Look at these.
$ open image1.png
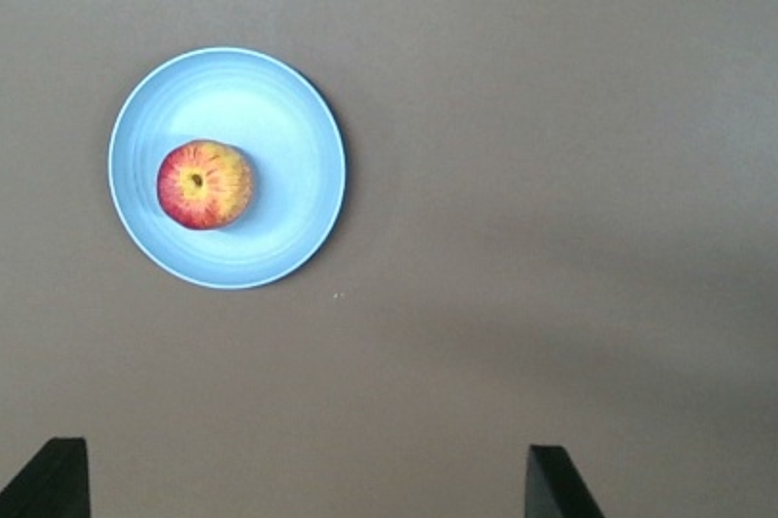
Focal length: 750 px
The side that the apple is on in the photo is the left.
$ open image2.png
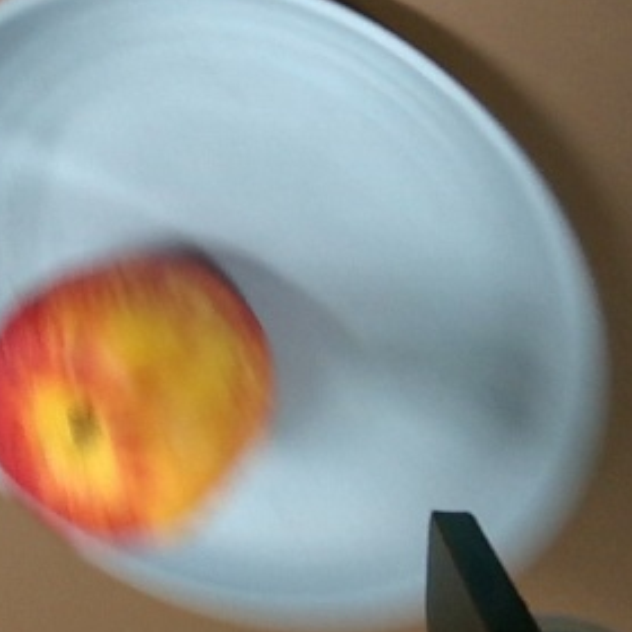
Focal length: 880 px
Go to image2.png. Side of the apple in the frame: left.
